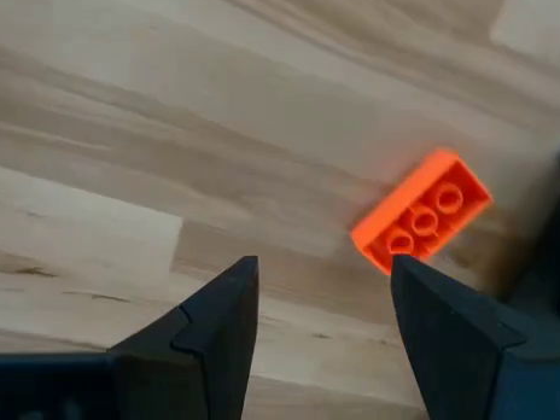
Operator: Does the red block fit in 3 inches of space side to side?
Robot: Yes
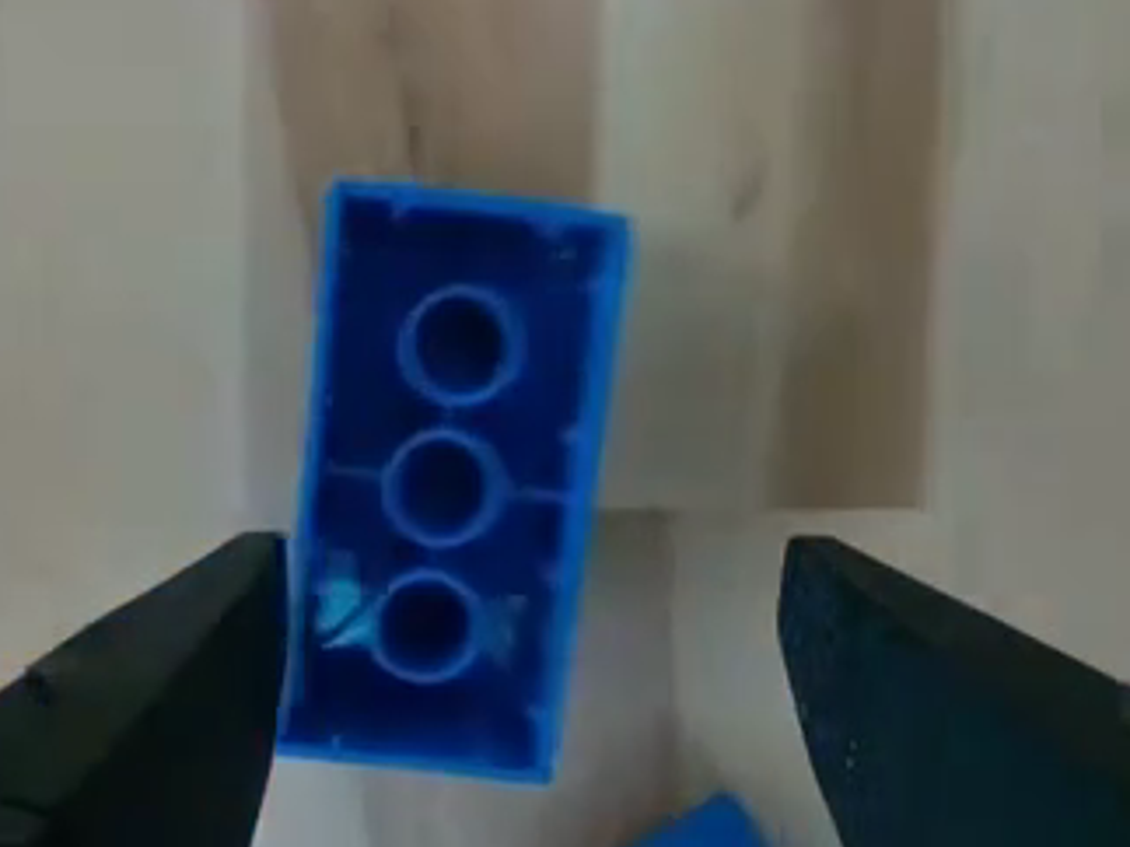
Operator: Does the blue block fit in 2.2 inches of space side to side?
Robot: Yes
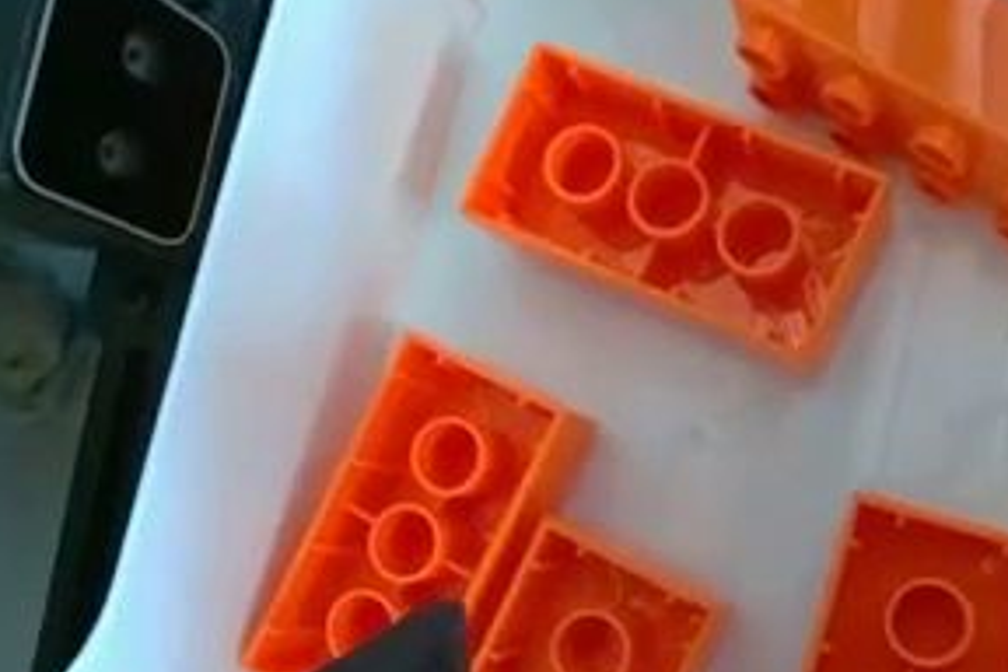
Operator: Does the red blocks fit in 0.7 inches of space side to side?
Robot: No
